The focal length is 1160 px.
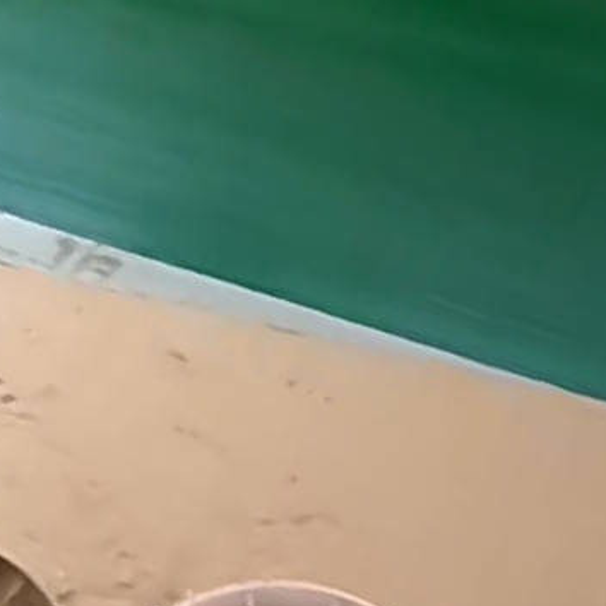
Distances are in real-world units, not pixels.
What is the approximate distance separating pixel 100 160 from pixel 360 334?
1.341 feet

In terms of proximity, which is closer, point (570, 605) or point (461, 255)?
point (570, 605)

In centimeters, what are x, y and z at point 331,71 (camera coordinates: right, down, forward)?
(2.2, -18.6, 94.1)

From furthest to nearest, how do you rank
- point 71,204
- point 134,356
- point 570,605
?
point 71,204 > point 134,356 > point 570,605

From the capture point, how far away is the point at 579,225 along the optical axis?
2.976 feet

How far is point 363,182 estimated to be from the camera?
3.098 ft

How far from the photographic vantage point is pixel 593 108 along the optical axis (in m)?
0.915

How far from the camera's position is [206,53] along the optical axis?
0.935 metres

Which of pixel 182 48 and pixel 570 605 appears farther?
pixel 182 48

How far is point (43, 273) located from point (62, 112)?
327 mm

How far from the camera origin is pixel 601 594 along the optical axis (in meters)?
0.462

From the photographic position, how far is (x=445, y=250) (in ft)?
3.069

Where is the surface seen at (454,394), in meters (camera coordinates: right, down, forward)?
(0.068, 0.042, 0.538)

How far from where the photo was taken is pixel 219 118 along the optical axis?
936mm

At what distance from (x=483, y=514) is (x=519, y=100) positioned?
1.671 ft

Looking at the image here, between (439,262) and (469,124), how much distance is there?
4.42 inches

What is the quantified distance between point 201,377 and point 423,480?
0.121 metres

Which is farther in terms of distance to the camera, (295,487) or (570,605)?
(295,487)

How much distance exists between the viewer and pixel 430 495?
0.504m

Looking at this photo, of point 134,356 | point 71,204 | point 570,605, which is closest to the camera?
point 570,605

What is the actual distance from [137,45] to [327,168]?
0.185 m

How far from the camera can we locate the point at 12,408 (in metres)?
0.551

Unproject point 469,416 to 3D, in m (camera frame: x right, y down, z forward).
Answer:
(0.074, 0.051, 0.528)
